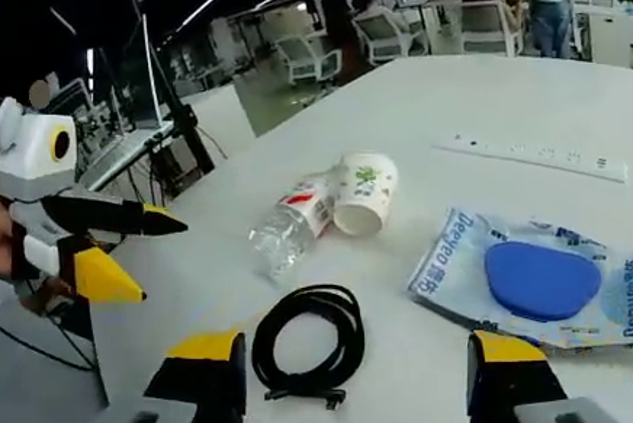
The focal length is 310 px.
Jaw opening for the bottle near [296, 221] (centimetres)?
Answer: Around 6.0 centimetres across.
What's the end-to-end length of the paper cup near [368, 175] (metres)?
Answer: Maybe 0.095 metres.
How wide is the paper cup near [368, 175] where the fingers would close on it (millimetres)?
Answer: 56 millimetres wide.
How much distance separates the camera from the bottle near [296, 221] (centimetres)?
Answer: Estimated at 32.3 centimetres.
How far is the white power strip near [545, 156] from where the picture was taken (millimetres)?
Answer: Around 356 millimetres.
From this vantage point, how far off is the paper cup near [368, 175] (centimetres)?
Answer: Close to 33.0 centimetres.
